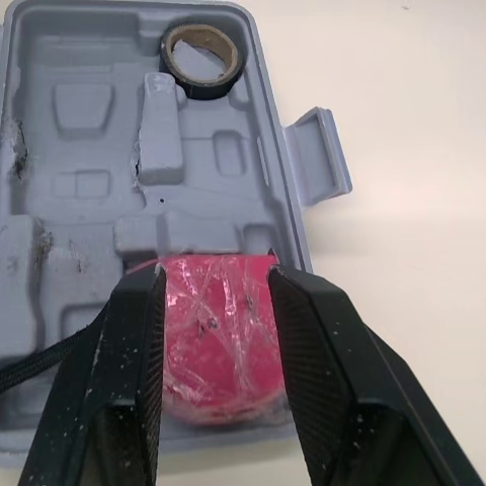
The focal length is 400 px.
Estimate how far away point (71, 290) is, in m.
0.148
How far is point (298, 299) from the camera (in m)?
0.078
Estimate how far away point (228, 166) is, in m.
0.174
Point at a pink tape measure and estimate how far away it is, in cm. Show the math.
Position in the image: (224, 335)
Opposite edges: (223, 255), (227, 423)
Size in the image = sqrt((227 - 223)^2 + (423 - 255)^2) = 168 px
Physical size ≈ 5.7 cm
Depth = focal length * physical size / size in the image = 400 * 5.7 / 168 = 13.6 cm
